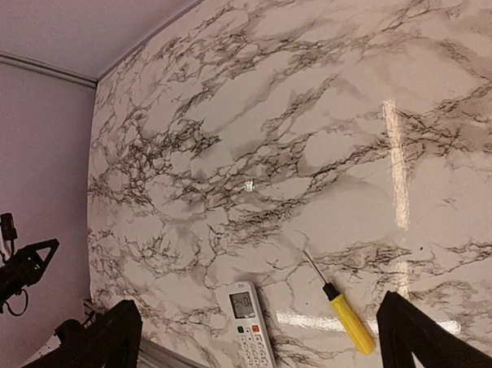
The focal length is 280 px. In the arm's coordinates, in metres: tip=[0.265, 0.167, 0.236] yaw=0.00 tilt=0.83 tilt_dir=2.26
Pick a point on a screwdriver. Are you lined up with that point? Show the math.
Screwdriver: at (354, 327)
Where the gripper would land if lowered vertically: (376, 246)
Gap right in the picture ≈ -0.017 m
Gap up in the picture ≈ -0.093 m
Picture right, in the arm's axes = (cos(yaw), sin(yaw)) = (cos(0.00), sin(0.00)) = (1.000, 0.000)
Picture up, in the arm's axes = (-sin(yaw), cos(yaw)) = (0.000, 1.000)
Move = gap right * picture right + gap up * picture up = -0.017 * (1.000, 0.000) + (-0.093) * (0.000, 1.000) = (-0.017, -0.093) m
Target = tip + move = (0.265, 0.167) + (-0.017, -0.093) = (0.248, 0.074) m
Length of the move = sqrt((-0.017)^2 + (-0.093)^2) = 0.095 m
Lined up (within 0.02 m)? 0.095 >= 0.02, so no
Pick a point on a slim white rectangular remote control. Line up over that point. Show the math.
Slim white rectangular remote control: at (248, 322)
Where the gripper would land if lowered vertically: (376, 246)
Gap right in the picture ≈ -0.160 m
Gap up in the picture ≈ -0.110 m
Picture right, in the arm's axes = (cos(yaw), sin(yaw)) = (cos(0.00), sin(0.00)) = (1.000, 0.000)
Picture up, in the arm's axes = (-sin(yaw), cos(yaw)) = (0.000, 1.000)
Move = gap right * picture right + gap up * picture up = -0.160 * (1.000, 0.000) + (-0.110) * (0.000, 1.000) = (-0.160, -0.110) m
Target = tip + move = (0.265, 0.167) + (-0.160, -0.110) = (0.105, 0.057) m
Length of the move = sqrt((-0.160)^2 + (-0.110)^2) = 0.194 m
Already lined up (within 0.02 m)? 0.194 >= 0.02, so no
